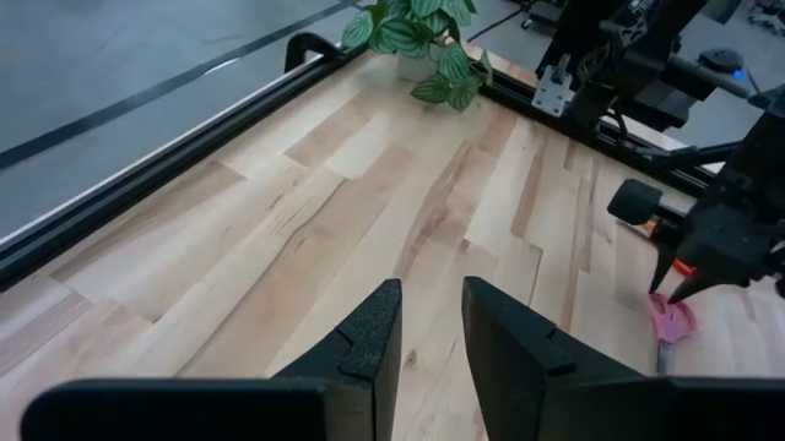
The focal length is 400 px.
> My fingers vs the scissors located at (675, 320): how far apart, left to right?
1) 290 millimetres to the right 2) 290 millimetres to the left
1
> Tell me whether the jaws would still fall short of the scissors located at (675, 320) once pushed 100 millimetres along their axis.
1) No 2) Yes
2
